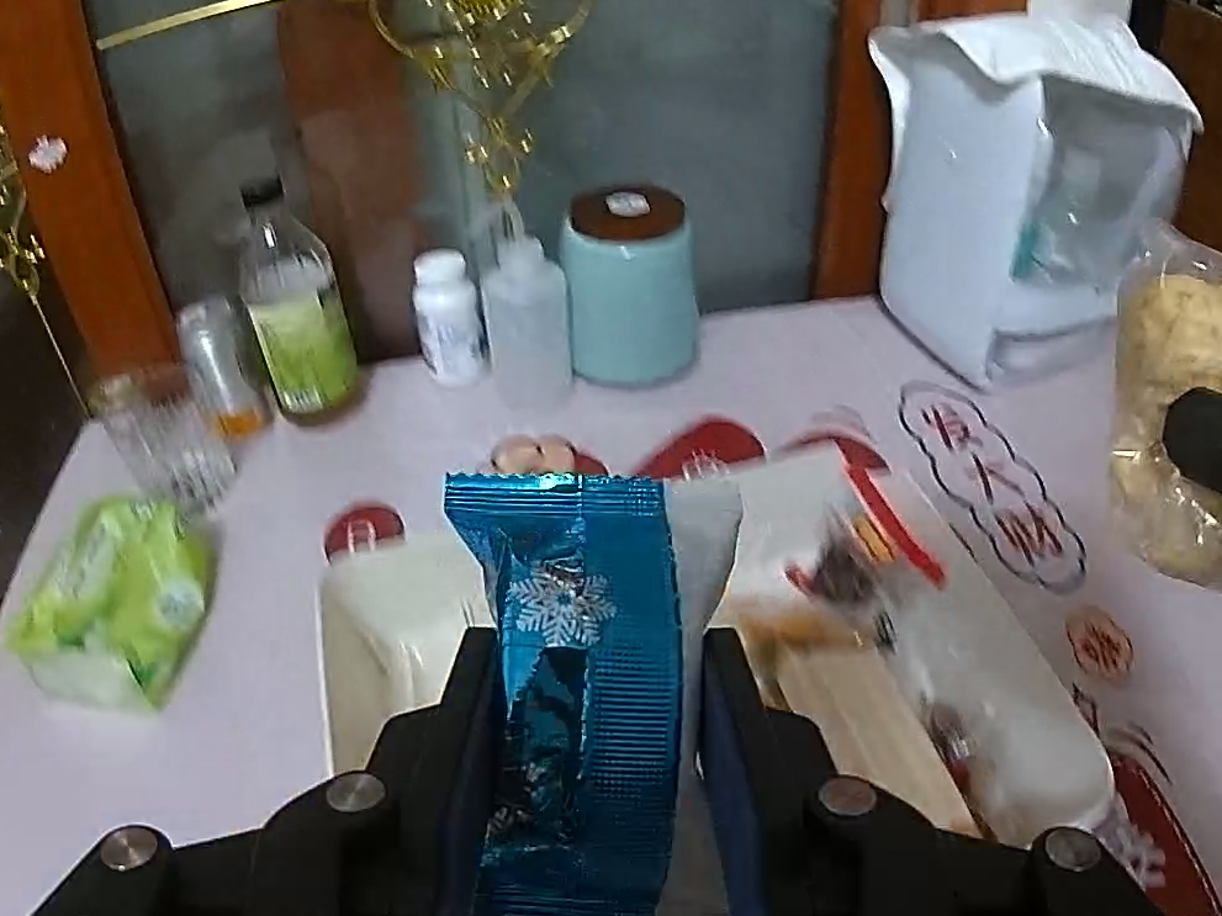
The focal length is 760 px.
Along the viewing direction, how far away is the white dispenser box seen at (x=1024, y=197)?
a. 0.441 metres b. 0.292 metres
a. 0.441 metres
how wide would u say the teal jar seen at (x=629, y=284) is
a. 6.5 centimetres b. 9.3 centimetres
b. 9.3 centimetres
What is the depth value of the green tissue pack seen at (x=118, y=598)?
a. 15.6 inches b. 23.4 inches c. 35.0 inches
a. 15.6 inches
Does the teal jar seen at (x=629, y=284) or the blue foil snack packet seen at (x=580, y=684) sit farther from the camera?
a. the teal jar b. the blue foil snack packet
a. the teal jar
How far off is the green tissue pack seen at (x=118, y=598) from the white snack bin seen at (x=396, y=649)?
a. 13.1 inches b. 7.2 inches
b. 7.2 inches
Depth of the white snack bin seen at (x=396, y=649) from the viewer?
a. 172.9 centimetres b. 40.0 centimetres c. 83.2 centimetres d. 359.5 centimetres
b. 40.0 centimetres
